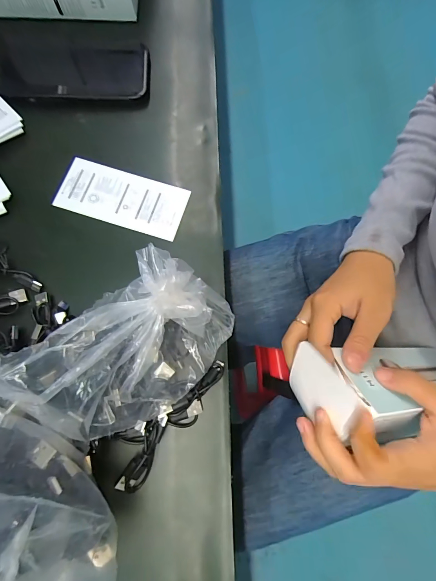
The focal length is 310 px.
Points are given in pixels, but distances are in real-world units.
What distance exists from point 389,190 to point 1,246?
36.0cm

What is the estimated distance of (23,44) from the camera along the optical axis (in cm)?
38.1

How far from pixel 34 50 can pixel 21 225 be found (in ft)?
0.864

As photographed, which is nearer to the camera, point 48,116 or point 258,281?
point 48,116

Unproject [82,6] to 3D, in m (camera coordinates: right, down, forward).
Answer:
(-0.147, -0.309, 0.340)

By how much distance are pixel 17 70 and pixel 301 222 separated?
216.2 cm

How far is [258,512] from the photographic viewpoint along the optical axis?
1.429 feet

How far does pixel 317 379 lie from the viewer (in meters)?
0.233

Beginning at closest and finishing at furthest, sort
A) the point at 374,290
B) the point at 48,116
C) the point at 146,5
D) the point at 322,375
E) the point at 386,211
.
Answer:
the point at 322,375
the point at 374,290
the point at 386,211
the point at 48,116
the point at 146,5

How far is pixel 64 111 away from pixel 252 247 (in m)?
0.282

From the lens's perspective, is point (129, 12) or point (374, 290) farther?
point (129, 12)

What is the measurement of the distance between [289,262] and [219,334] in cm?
20.2

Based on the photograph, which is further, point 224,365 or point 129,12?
point 129,12

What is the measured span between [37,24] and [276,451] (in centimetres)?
62.1

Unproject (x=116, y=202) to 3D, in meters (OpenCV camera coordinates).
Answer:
(-0.097, -0.084, 0.300)

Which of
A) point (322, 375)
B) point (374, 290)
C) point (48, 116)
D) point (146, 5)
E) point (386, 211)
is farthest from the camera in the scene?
point (146, 5)

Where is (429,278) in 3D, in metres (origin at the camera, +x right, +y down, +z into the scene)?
(0.207, -0.011, 0.305)

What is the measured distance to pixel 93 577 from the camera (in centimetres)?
17.6

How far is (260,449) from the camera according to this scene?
472mm

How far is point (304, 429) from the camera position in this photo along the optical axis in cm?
24.2

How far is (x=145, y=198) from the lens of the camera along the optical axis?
302mm

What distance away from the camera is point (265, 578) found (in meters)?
0.878

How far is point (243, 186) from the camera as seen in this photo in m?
1.967
